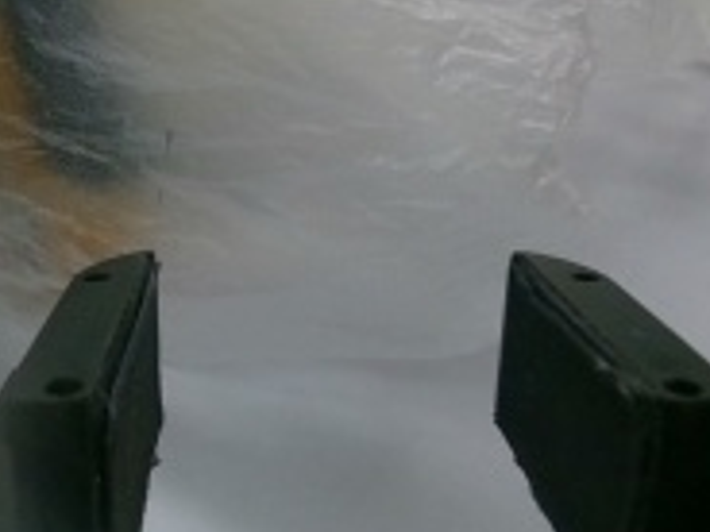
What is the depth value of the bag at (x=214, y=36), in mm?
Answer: Its depth is about 155 mm.
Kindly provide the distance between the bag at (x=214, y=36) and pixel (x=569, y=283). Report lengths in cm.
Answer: My estimate is 9.0 cm.
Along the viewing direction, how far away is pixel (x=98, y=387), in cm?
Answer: Close to 7.2 cm.
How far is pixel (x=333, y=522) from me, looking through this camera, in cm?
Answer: 19.4 cm or so.
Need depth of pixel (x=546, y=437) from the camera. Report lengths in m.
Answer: I'd say 0.092 m.
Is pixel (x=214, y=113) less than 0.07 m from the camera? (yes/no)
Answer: No
